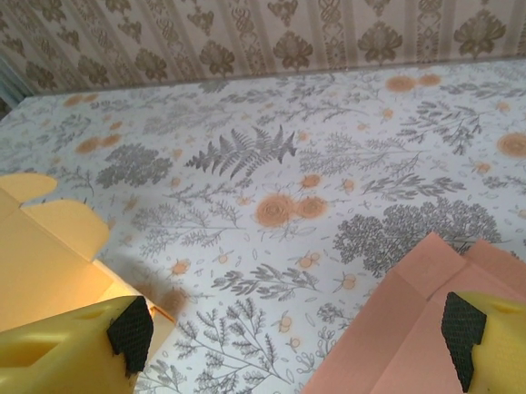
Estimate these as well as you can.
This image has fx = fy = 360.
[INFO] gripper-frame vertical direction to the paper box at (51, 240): down
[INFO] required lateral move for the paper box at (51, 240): left
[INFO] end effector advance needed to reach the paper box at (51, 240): 17.6 centimeters
